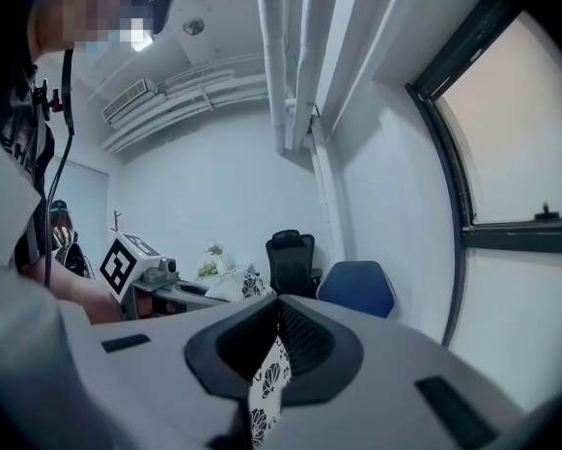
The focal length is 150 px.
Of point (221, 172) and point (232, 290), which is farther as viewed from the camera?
point (221, 172)

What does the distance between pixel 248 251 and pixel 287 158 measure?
862mm

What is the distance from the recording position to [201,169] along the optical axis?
1.211 metres

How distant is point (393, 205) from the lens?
1.545ft

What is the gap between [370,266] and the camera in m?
0.602

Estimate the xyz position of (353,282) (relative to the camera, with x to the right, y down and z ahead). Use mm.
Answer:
(324, 253, 581)

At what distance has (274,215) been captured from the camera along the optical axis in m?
1.196

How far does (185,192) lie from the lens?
47.49 inches

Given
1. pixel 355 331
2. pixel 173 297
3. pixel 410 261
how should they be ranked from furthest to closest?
pixel 410 261 → pixel 173 297 → pixel 355 331

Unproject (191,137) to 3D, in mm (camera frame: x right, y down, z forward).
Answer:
(-903, -896, 1219)

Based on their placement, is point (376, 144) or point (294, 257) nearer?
point (376, 144)

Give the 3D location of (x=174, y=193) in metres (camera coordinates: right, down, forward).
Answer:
(-1.028, -0.310, 1.206)

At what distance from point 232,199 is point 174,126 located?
1.161 m

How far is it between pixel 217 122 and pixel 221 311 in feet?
5.524

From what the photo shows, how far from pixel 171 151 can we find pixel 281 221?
136.8 centimetres

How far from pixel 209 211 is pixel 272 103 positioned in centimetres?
97.1

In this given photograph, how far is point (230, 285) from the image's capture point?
0.632 feet

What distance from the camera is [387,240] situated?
1.766 ft

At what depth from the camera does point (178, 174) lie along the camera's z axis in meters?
1.210

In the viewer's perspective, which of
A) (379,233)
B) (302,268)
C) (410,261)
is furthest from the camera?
(302,268)

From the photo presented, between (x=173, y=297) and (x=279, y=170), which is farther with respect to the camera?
(x=279, y=170)

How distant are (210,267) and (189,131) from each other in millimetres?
1382

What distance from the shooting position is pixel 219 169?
1210mm
